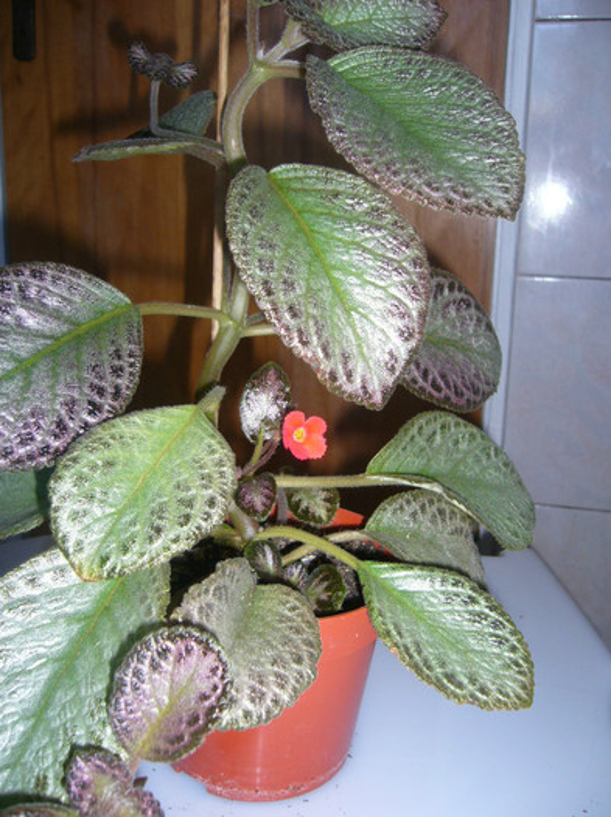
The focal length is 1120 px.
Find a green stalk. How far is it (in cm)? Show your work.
Location: (307, 545)
Edge pixels: (255, 534), (359, 561)
Apparent size = √((359 - 255)² + (561 - 534)²) = 107 px
Physical size ≈ 5.3 cm
Distance = focal length · physical size / apparent size = 1120 · 5.3 / 107 = 55.5 cm
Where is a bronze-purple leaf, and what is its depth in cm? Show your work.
Location: (168, 693)
Edge pixels: (137, 757), (199, 629)
Apparent size = √((199 - 137)² + (757 - 629)²) = 142 px
Physical size ≈ 5.7 cm
Distance = focal length · physical size / apparent size = 1120 · 5.7 / 142 = 45.0 cm
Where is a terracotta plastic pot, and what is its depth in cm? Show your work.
Location: (299, 727)
Edge pixels: (233, 799), (373, 631)
Apparent size = √((373 - 233)² + (799 - 631)²) = 219 px
Physical size ≈ 11.0 cm
Distance = focal length · physical size / apparent size = 1120 · 11.0 / 219 = 56.3 cm
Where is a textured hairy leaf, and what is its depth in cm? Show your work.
Location: (333, 274)
Edge pixels: (261, 168), (395, 383)
Apparent size = √((395 - 261)² + (383 - 168)²) = 253 px
Physical size ≈ 10.4 cm
Distance = focal length · physical size / apparent size = 1120 · 10.4 / 253 = 46.0 cm
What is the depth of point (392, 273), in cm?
46.0
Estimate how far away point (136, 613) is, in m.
0.48
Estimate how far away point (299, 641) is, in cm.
49.4
